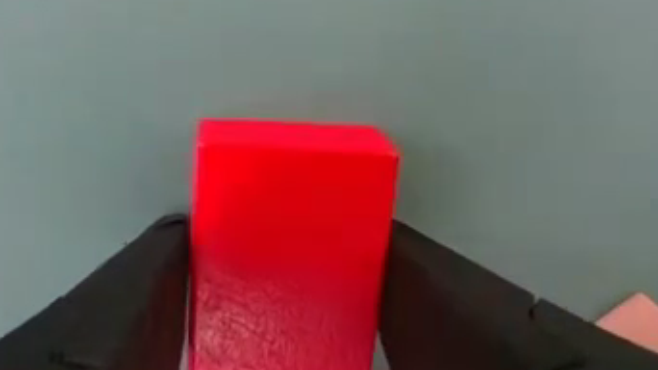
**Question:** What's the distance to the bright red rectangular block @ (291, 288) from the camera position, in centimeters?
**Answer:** About 9.8 cm

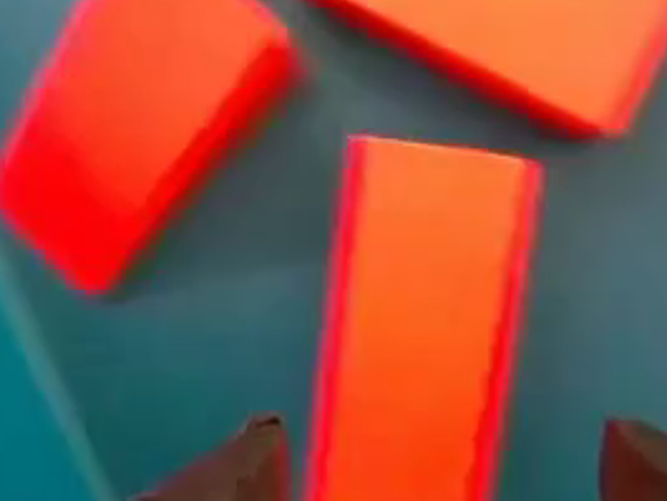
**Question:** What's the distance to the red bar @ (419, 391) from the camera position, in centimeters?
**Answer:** About 13.7 cm

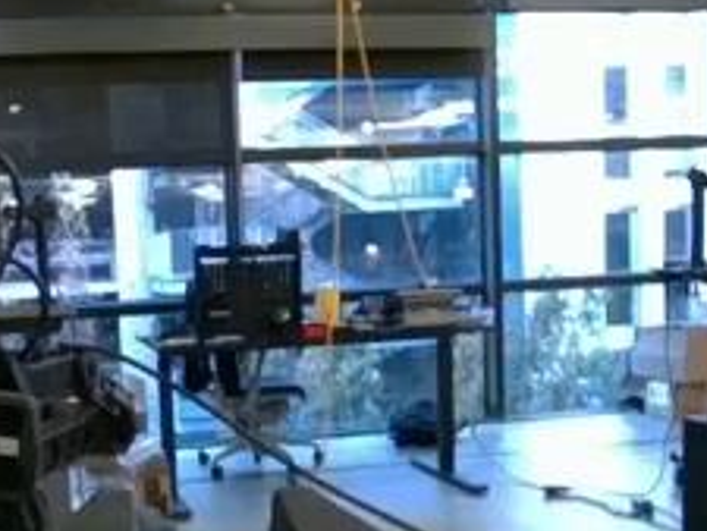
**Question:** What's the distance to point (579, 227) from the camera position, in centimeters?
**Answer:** About 524.5 cm

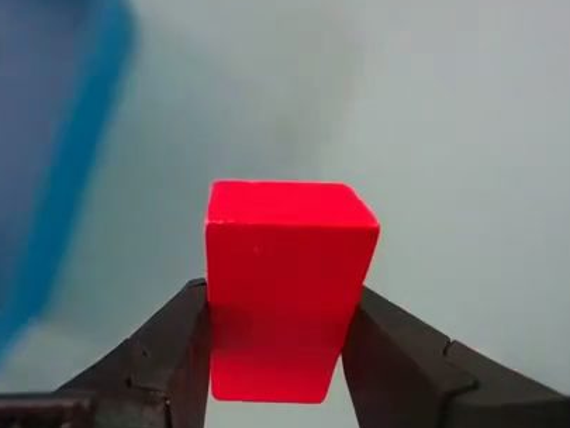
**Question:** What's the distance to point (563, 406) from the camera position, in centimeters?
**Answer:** About 4.4 cm

